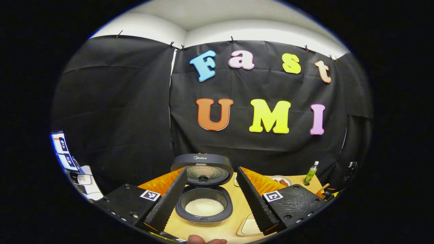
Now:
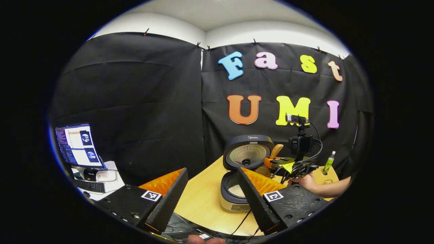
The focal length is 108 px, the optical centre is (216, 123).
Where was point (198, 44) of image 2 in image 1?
[171, 44]
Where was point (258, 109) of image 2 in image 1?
[229, 114]
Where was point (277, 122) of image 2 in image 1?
[251, 129]
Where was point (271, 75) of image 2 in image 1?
[246, 76]
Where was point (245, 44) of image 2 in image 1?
[221, 43]
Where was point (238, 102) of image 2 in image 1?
[208, 106]
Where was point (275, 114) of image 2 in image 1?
[248, 119]
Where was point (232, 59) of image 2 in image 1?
[204, 58]
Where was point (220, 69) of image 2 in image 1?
[191, 70]
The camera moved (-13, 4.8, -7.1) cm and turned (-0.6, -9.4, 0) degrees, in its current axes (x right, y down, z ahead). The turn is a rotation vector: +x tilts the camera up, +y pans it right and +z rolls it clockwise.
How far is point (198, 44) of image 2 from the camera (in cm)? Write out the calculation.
Same point in image 1: (171, 44)
Lens distortion: too large to triangulate
Estimated depth ≈ 89.8 cm
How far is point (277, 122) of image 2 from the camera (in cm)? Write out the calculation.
Same point in image 1: (251, 129)
Lens distortion: too large to triangulate
Estimated depth ≈ 83.3 cm
